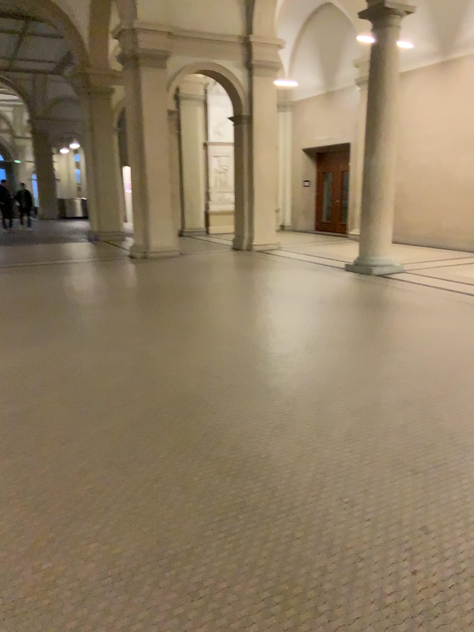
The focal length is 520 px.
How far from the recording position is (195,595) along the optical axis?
1.99m

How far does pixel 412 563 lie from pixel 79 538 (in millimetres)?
1418

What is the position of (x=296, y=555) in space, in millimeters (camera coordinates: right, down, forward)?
(251, 1026, 2184)

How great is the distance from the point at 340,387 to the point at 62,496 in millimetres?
2183

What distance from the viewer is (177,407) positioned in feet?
12.1

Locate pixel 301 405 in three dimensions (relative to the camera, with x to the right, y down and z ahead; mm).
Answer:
(459, 675, 3691)

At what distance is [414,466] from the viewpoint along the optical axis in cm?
285

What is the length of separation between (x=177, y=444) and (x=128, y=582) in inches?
44.4

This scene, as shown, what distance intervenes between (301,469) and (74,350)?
2888 mm

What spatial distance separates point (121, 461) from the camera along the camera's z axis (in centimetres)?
295

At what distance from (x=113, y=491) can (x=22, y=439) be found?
0.93m

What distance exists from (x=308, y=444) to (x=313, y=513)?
685mm

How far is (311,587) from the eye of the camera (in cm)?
201

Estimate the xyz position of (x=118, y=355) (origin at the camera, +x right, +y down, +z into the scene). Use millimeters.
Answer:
(-1086, 430, 4848)

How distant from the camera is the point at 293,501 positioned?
2562 mm

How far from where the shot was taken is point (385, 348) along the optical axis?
16.1ft

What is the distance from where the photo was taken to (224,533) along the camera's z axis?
2.33 m

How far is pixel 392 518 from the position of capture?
242 cm
